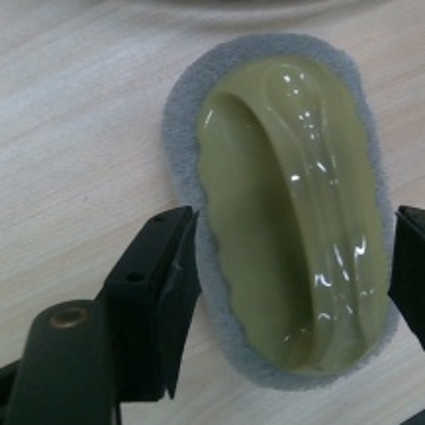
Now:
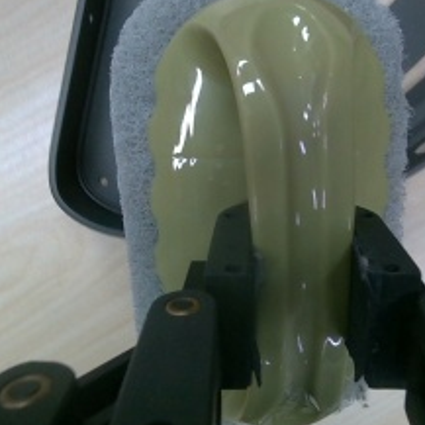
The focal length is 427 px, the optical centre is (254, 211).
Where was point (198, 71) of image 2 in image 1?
moved
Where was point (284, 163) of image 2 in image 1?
moved
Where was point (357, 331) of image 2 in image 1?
on the gripper
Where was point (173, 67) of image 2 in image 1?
moved
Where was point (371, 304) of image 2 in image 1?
on the gripper
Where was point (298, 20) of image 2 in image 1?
moved
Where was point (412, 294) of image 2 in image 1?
on the gripper
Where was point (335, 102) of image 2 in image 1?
moved
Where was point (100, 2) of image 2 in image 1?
out of view
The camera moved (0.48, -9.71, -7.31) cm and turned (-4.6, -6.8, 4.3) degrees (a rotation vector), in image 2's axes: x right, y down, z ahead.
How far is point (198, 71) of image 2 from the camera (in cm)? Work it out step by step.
Same point in image 1: it moved, so can't triangulate
Depth by eye ≈ 9.5 cm
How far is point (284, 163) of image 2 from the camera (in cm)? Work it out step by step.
Same point in image 1: it moved, so can't triangulate
Depth by eye ≈ 8.7 cm
